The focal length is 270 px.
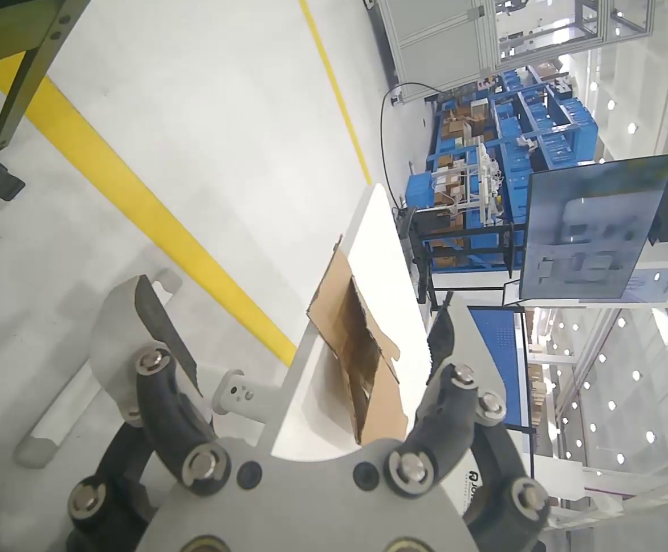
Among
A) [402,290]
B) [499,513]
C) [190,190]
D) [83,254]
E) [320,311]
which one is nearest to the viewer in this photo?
[499,513]

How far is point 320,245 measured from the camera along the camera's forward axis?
4.763 feet

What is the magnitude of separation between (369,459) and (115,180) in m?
0.806

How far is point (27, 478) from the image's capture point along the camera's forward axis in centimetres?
40.5

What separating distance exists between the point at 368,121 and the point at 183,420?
2.446 metres

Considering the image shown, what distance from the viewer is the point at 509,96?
490.0 cm

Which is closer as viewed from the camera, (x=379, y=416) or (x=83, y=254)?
(x=379, y=416)

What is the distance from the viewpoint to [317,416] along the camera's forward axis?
219 millimetres

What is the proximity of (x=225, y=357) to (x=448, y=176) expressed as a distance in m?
3.460

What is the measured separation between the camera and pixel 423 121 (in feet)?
13.643

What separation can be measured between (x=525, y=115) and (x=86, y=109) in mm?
5502

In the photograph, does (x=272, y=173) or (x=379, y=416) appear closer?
(x=379, y=416)

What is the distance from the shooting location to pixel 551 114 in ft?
13.826

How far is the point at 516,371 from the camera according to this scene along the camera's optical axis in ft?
10.601

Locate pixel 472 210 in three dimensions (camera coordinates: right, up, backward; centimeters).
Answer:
(153.2, 72.0, -313.3)

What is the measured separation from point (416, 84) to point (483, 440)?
10.817 feet

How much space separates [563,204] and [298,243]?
1.985 metres

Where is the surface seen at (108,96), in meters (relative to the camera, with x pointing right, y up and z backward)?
(-0.537, 0.430, -0.584)

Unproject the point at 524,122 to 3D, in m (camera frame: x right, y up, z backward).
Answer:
(2.914, 2.348, -4.273)

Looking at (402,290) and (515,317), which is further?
(515,317)

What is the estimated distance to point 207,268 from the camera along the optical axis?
82.2cm

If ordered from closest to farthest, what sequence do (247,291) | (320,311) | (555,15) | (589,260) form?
(320,311) → (247,291) → (589,260) → (555,15)

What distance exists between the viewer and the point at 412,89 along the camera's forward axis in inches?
107.34
